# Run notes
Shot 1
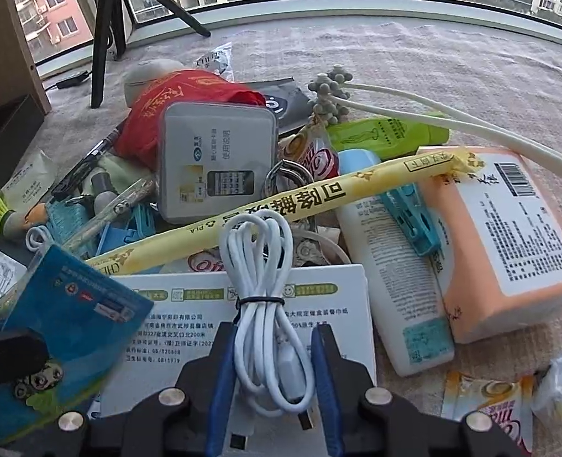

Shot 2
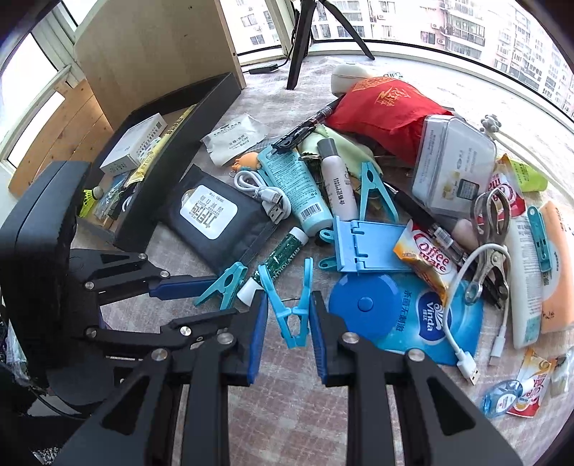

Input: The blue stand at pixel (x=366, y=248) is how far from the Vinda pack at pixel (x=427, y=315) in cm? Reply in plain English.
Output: Somewhere around 6.8 cm.
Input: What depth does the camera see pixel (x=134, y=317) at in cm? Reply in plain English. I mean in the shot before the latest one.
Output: It's 12.6 cm away.
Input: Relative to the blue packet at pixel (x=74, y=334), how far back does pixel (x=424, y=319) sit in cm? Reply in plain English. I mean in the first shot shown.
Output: About 4.9 cm further away.
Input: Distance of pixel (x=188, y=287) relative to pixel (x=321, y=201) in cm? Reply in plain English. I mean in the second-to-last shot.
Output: 7.3 cm or so.
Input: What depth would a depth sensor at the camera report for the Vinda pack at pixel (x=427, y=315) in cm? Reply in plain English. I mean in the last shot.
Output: Close to 12.4 cm.
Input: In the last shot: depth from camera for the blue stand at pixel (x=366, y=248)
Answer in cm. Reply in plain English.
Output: Approximately 13.7 cm.
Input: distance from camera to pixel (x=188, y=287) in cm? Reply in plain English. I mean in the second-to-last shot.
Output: 14.2 cm, roughly.
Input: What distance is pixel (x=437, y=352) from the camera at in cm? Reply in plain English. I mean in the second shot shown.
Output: 11.2 cm, roughly.
